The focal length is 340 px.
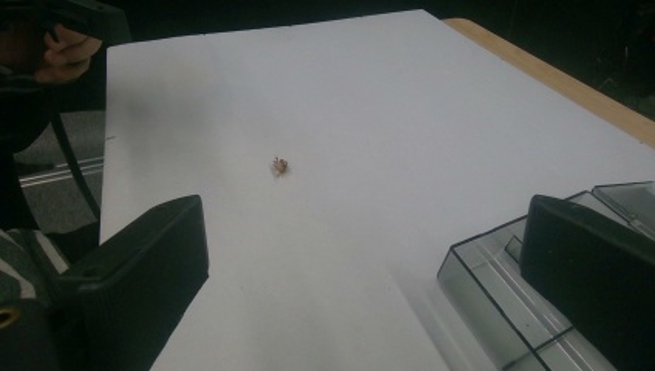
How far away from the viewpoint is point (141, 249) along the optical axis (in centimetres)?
6.3

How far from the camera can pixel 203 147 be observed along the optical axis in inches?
12.28

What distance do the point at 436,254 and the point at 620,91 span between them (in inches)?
80.66

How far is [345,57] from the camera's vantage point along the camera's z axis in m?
0.457

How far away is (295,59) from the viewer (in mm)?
447

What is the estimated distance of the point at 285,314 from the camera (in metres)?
0.207

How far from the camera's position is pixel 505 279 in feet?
0.751

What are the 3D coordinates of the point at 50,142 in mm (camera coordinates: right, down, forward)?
(-1127, -172, 1356)

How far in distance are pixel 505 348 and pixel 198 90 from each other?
370 millimetres

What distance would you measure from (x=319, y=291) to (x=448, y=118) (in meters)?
0.249

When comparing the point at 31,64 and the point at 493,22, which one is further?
the point at 493,22

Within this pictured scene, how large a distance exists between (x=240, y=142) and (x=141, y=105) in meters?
0.127

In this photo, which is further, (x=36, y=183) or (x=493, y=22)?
(x=493, y=22)

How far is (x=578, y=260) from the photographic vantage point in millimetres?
74

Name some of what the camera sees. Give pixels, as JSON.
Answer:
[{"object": "box", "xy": [495, 294]}]

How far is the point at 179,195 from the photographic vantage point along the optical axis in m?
0.270

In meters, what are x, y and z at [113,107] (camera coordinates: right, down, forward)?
(-0.224, -0.081, 0.349)

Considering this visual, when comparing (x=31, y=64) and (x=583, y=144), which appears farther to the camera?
(x=583, y=144)
